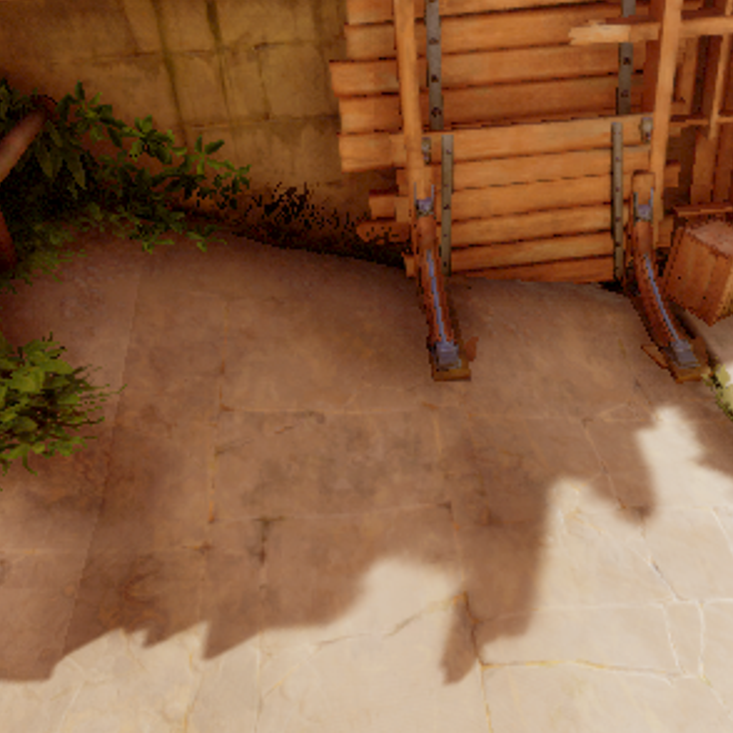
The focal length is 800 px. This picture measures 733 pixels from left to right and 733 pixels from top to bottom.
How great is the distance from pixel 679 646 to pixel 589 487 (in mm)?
1049

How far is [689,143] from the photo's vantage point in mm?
6626

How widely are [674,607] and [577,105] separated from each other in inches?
151

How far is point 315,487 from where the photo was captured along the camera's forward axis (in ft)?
17.1

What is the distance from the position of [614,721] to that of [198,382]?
326cm

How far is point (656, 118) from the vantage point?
598 cm

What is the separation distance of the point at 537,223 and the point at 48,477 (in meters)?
4.07

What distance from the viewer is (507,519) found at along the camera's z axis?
494 cm

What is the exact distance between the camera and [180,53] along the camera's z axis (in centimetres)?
596

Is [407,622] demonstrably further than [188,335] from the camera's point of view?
No

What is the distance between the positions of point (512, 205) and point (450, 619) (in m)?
3.39

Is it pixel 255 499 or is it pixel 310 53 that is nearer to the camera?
pixel 255 499

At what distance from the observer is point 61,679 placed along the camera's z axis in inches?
170

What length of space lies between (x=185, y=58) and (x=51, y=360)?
2436 mm

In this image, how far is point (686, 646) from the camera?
436cm

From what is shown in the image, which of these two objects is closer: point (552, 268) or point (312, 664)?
point (312, 664)

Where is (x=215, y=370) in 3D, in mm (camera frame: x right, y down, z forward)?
(-1023, -17, 5752)

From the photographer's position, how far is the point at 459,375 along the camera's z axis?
5.81 m

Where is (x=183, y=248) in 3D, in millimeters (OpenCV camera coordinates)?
(-1447, -990, 6507)

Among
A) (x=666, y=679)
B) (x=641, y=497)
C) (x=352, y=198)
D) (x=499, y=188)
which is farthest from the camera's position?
(x=352, y=198)

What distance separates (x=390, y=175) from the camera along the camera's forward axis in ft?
22.0

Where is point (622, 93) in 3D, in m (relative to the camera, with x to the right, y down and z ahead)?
(2.10, -2.24, 6.12)

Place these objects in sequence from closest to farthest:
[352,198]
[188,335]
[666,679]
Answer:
[666,679] < [188,335] < [352,198]
